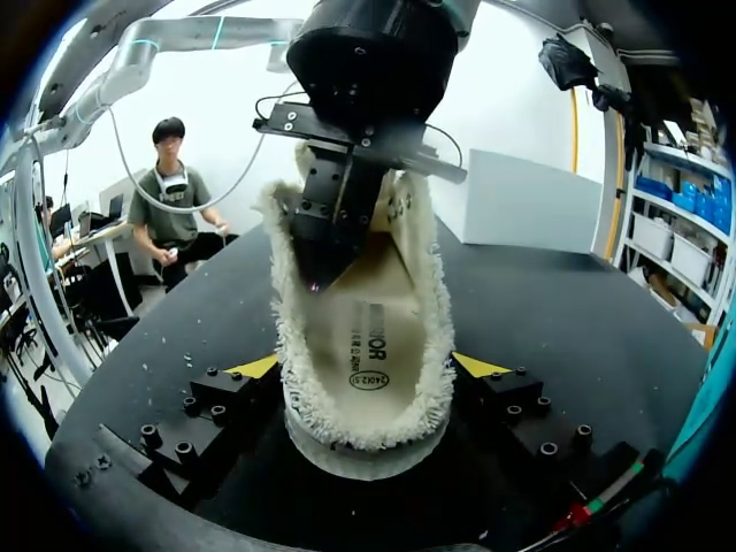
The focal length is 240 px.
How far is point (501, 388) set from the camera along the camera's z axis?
0.216ft

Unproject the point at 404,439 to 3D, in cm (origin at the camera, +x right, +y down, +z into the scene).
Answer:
(1.1, 5.1, 6.1)

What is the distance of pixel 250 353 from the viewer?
13.8cm

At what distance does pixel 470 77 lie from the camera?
1118 mm

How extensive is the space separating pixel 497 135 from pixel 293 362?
178.1 centimetres

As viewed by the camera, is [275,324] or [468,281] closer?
[275,324]

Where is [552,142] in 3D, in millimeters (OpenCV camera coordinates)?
(1391, -991, 1245)

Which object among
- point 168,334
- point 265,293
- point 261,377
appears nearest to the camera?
point 261,377

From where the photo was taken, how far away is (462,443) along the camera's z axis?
0.280 feet

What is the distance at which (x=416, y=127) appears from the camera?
4.53 inches

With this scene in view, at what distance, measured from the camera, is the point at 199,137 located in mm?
1209

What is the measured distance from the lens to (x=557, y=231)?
31.6 cm

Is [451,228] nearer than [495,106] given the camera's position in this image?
Yes

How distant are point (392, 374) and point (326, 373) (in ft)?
0.098

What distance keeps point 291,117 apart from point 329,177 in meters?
0.045

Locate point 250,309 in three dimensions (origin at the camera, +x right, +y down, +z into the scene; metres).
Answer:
(-0.099, 0.031, 0.184)

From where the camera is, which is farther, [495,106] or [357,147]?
[495,106]

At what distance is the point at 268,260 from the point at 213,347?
0.523ft

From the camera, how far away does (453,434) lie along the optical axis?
0.091 metres

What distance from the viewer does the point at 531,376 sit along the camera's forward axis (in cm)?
6.8

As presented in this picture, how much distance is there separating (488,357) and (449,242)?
0.236 metres

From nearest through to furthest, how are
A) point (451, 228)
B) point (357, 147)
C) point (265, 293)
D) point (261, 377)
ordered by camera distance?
1. point (261, 377)
2. point (357, 147)
3. point (265, 293)
4. point (451, 228)

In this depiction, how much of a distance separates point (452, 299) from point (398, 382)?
124 millimetres
